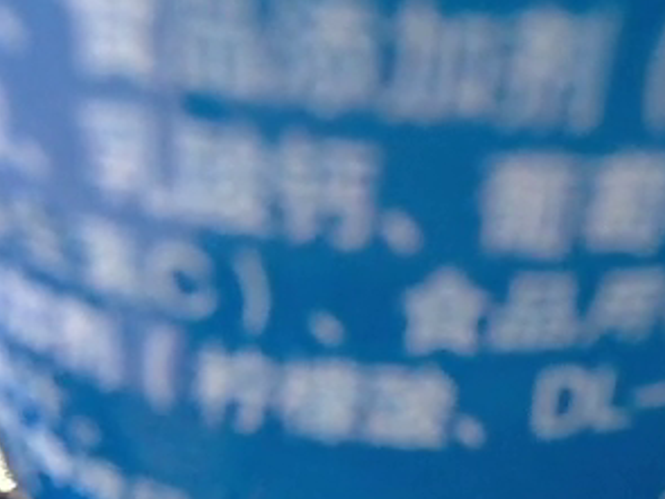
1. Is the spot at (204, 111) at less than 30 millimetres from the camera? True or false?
False.
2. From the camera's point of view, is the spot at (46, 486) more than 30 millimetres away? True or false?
True.
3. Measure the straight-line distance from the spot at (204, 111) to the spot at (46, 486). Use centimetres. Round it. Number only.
3
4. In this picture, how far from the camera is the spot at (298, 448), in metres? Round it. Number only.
0.05
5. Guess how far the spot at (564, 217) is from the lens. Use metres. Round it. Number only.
0.04
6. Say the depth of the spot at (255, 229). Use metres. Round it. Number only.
0.04
